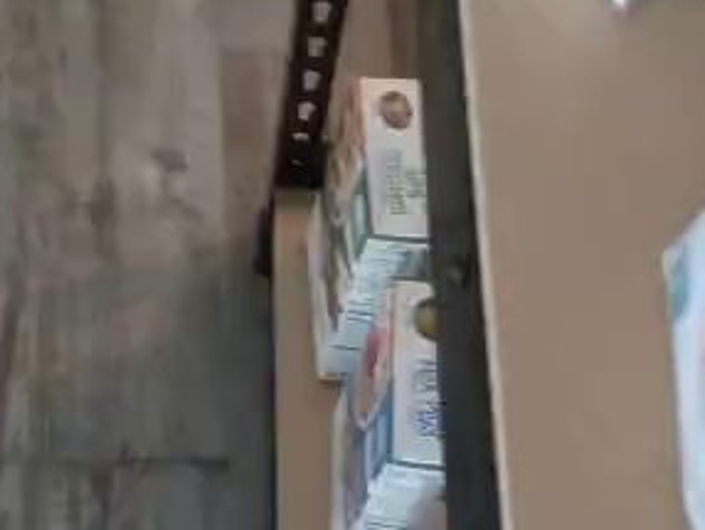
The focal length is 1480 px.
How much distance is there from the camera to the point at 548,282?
1.291ft

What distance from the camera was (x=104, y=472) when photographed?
1131 mm

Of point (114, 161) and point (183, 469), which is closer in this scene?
point (183, 469)

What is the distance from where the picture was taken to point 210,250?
4.106 ft

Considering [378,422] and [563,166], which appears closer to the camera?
[563,166]

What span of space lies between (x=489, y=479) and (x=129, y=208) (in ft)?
3.019

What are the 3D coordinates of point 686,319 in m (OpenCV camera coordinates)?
(0.084, 0.013, 0.368)

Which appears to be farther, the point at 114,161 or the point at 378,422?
the point at 114,161

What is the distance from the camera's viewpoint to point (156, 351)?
1193mm

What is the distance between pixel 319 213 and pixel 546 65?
0.676 m

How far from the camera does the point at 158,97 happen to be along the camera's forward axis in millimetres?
1330

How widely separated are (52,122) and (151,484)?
1.139 feet

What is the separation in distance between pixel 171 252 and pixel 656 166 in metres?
0.861

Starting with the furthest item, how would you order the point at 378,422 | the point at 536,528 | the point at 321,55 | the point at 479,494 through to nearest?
the point at 321,55
the point at 378,422
the point at 479,494
the point at 536,528

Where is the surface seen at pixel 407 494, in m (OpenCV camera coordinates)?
(0.033, 0.138, 0.888)

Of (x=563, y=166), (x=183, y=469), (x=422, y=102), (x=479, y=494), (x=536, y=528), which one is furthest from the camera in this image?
(x=183, y=469)

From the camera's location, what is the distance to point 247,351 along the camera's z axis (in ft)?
3.946

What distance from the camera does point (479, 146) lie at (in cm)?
41.7

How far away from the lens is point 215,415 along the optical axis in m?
1.169

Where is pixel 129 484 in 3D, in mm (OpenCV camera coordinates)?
(-168, 166, 1129)

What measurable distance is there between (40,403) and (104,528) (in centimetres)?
11.6

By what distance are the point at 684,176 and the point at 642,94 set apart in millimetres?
30

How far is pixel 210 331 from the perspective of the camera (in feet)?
3.965
